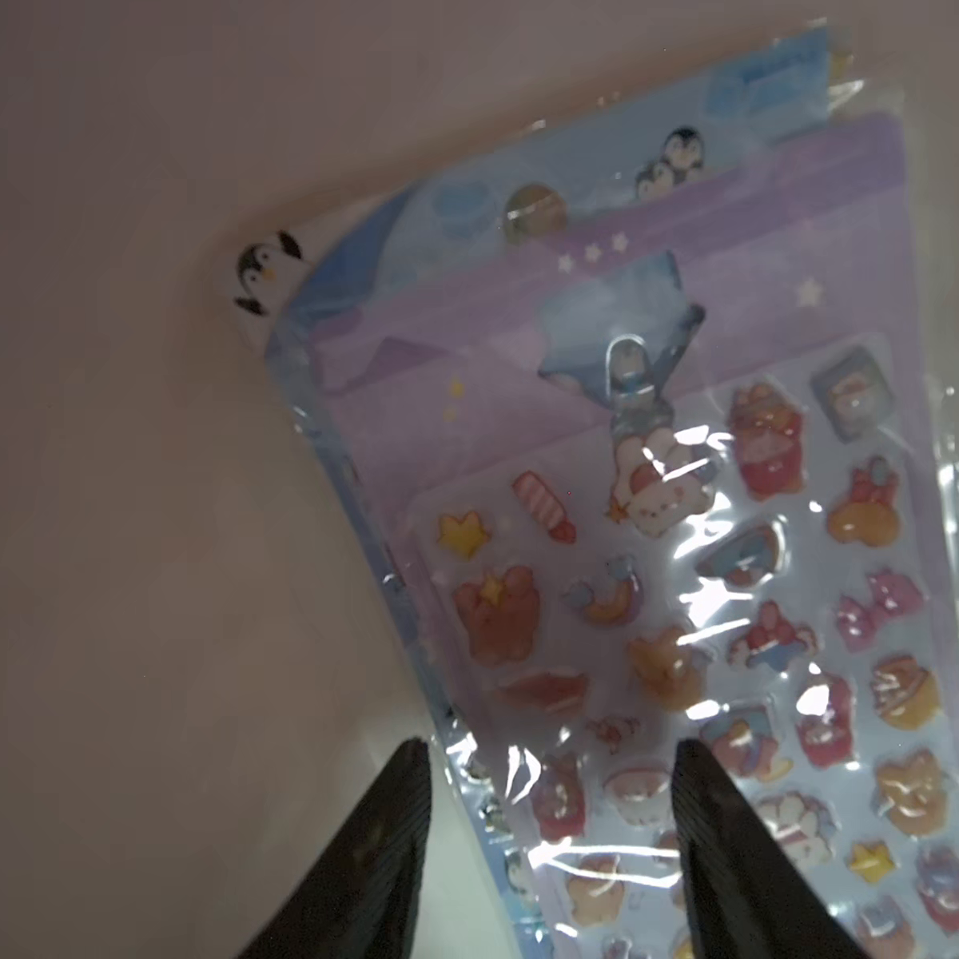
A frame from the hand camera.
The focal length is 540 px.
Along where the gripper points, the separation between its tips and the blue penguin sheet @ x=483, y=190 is 37 millimeters.
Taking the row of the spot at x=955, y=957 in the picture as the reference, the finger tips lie above it.
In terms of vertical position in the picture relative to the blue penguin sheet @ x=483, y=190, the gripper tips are further down.
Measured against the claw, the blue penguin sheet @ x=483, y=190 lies left.
